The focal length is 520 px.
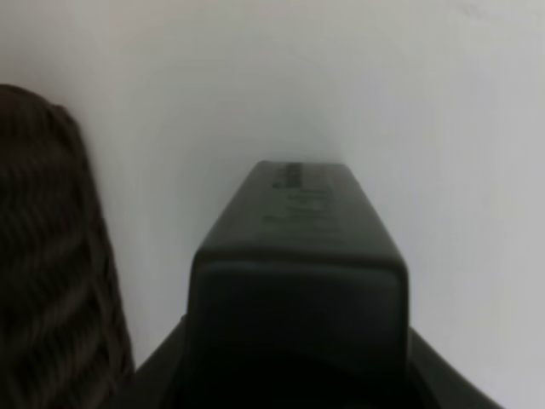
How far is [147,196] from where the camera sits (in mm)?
203

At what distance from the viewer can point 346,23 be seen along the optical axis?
169mm

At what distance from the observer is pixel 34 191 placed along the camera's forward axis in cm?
15.6

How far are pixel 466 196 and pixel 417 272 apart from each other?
31 mm

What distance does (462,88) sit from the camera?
16.5cm

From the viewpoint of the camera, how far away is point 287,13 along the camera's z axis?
173 millimetres

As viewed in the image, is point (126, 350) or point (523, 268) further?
point (126, 350)

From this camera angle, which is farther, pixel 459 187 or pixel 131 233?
pixel 131 233

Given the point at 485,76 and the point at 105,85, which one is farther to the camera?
the point at 105,85

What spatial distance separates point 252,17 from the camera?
0.578 feet

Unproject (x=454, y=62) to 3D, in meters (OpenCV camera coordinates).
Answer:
(0.057, -0.044, 0.164)

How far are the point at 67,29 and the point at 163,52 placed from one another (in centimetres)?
3.9

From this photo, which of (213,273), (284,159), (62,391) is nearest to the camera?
(213,273)

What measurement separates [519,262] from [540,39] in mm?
71

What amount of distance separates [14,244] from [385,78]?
0.401 feet

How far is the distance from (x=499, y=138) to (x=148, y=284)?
0.141m

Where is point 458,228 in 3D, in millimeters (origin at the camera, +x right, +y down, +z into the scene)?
(63, 9, 176)

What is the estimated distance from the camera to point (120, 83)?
194 millimetres

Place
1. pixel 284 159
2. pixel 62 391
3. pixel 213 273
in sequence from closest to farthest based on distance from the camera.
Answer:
pixel 213 273
pixel 62 391
pixel 284 159

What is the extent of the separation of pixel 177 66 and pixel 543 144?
4.91 inches

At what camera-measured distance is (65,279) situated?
16.7 cm

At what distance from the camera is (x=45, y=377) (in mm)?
151

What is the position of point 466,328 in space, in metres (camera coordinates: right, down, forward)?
(0.068, 0.044, 0.183)
